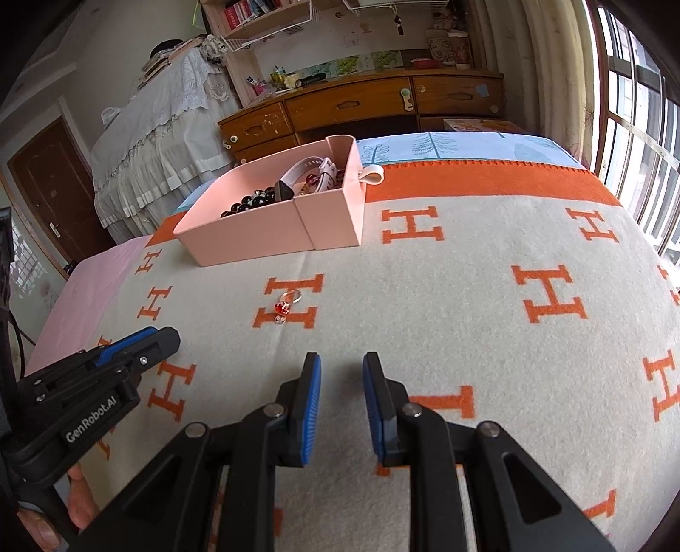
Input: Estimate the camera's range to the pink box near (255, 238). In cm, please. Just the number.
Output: 19.8
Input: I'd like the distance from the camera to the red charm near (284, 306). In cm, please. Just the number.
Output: 16.6
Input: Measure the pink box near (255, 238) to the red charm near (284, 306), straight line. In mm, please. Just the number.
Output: 70
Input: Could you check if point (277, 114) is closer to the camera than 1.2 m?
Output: Yep.
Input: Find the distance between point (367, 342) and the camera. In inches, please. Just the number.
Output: 5.5
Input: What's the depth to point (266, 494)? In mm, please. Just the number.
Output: 46
